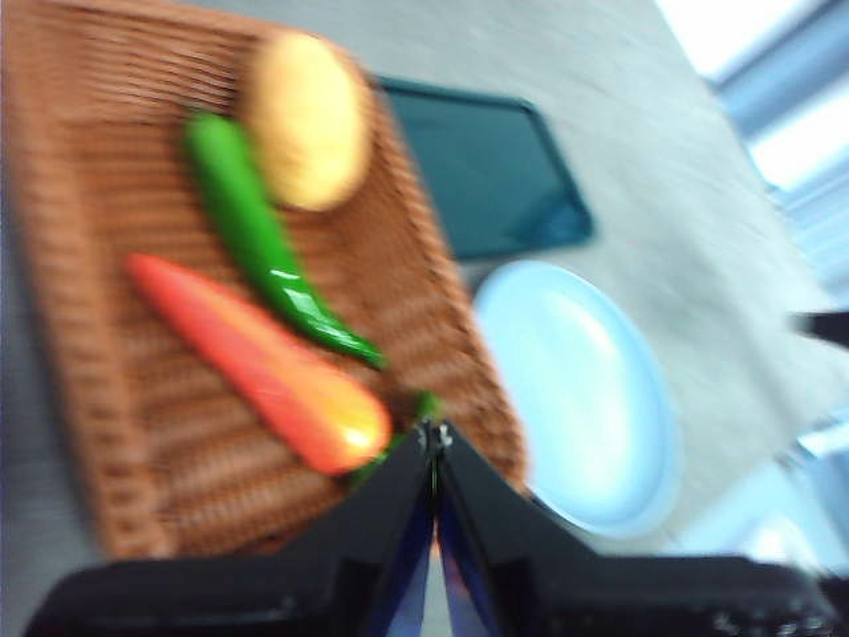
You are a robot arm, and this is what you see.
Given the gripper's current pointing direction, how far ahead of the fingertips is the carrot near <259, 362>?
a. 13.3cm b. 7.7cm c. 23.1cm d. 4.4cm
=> a.
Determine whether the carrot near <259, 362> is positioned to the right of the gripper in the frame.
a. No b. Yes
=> a.
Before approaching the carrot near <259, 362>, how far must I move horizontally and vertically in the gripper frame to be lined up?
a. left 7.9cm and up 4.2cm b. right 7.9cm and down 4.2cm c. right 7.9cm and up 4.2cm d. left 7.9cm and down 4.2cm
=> d.
